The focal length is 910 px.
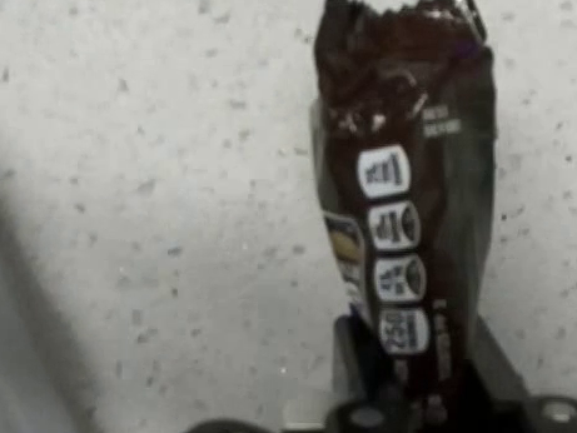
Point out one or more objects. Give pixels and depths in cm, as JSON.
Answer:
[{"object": "dark brown wrapped bar", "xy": [404, 139], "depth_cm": 13.4}]

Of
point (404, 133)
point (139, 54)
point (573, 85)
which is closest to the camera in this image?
point (404, 133)

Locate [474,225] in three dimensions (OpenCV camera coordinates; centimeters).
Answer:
(2.8, 0.2, 14.0)

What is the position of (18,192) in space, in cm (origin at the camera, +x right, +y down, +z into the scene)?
(-5.8, -0.5, 19.3)

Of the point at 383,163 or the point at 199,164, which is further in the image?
the point at 199,164

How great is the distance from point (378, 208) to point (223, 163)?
0.225 feet

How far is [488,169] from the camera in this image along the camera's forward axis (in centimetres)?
14.0

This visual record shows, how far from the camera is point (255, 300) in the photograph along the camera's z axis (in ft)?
0.69

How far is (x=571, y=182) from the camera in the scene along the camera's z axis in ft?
0.71

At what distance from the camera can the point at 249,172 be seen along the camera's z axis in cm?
20.1

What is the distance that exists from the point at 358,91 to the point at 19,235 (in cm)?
9.5

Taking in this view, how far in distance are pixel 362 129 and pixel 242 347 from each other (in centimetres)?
9.4

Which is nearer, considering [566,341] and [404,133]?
[404,133]

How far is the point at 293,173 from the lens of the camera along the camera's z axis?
8.00 inches

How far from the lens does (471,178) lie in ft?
0.45

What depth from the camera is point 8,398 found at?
0.19 meters

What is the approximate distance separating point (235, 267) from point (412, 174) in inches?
3.19

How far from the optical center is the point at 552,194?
0.22 m
